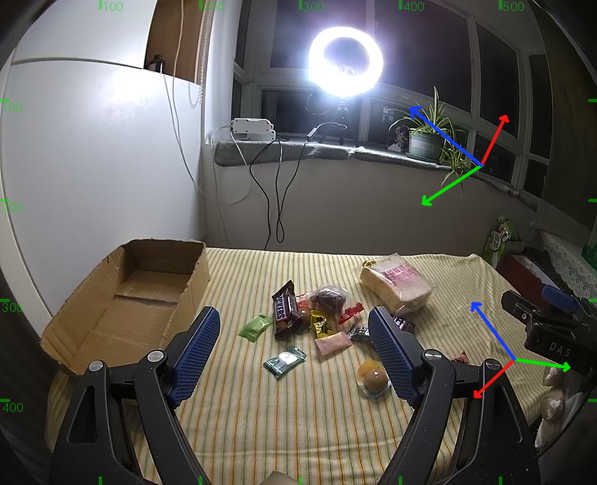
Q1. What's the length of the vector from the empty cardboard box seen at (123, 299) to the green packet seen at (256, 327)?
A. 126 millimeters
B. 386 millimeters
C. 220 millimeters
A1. C. 220 millimeters

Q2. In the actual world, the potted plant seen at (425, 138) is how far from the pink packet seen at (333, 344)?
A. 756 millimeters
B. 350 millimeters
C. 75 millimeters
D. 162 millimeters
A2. A. 756 millimeters

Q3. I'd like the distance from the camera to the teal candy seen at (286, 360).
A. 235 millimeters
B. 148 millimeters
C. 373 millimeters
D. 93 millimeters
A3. A. 235 millimeters

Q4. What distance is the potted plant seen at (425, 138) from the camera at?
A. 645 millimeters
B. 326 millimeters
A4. A. 645 millimeters

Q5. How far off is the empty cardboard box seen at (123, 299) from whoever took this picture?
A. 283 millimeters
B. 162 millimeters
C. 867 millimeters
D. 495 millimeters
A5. A. 283 millimeters

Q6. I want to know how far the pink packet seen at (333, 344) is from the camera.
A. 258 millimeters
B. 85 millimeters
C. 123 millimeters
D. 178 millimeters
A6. A. 258 millimeters

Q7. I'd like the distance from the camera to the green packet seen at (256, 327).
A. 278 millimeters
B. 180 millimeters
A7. A. 278 millimeters

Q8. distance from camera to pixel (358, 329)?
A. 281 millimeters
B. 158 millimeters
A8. A. 281 millimeters

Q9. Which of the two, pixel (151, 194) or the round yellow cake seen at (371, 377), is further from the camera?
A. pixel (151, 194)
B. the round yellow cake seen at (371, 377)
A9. A. pixel (151, 194)

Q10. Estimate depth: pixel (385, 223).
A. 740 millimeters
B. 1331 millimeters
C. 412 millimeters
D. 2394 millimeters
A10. A. 740 millimeters

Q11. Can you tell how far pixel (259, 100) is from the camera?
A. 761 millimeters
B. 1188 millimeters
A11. B. 1188 millimeters

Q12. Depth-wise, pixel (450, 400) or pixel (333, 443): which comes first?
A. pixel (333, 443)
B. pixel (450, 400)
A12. B. pixel (450, 400)

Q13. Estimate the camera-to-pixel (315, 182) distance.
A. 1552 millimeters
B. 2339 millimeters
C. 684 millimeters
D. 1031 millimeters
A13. C. 684 millimeters

